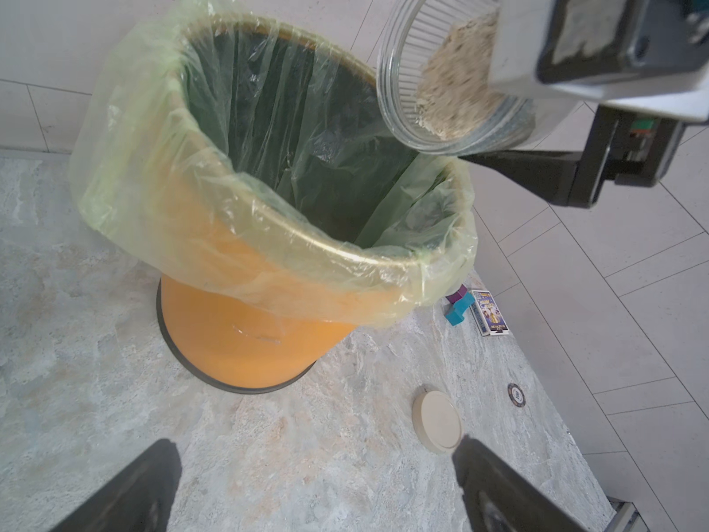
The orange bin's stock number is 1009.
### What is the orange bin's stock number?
The orange bin's stock number is 1009.

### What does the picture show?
A robot gripper holds a clear container of grainy material next to a lined orange bin.

### What's the depth of the teal block at pixel column 459, row 309 in this frame?
Somewhere near 59.1 cm.

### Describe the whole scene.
A robot gripper holds a clear container of beige, grainy material beside an orange bin lined with a translucent yellow-green bag. The bin stands on a mottled grey surface in front of pale tiles. A round beige disc, a small teal and purple object, a little printed box and a dark ring lie nearby.

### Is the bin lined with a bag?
Yes, a thin, see-through bag lines the bin.

